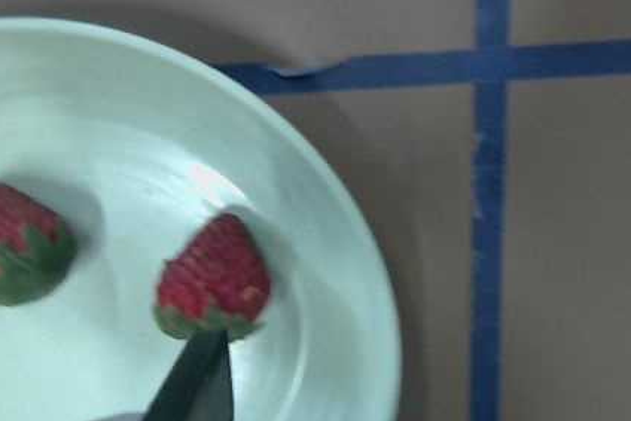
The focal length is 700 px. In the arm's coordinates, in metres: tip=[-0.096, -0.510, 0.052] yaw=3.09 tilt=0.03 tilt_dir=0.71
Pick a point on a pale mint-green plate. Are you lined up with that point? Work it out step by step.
Pale mint-green plate: pixel (115, 128)
Spot straight below the gripper: (432, 270)
Error right in the picture ≈ -0.090 m
Error up in the picture ≈ 0.046 m
Picture right, in the arm's axes = (cos(yaw), sin(yaw)) = (cos(3.09), sin(3.09)) = (-0.999, 0.052)
Picture up, in the arm's axes = (-sin(yaw), cos(yaw)) = (-0.052, -0.999)
Move = error right × picture right + error up × picture up = -0.090 × (-0.999, 0.052) + 0.046 × (-0.052, -0.999) = (0.088, -0.051) m
New position = tip + move = (-0.096, -0.510) + (0.088, -0.051) = (-0.008, -0.561) m
Distance to move = √(0.088² + (-0.051)²) = 0.102 m
Lined up (within 0.02 m)? 0.102 ≥ 0.02, so no
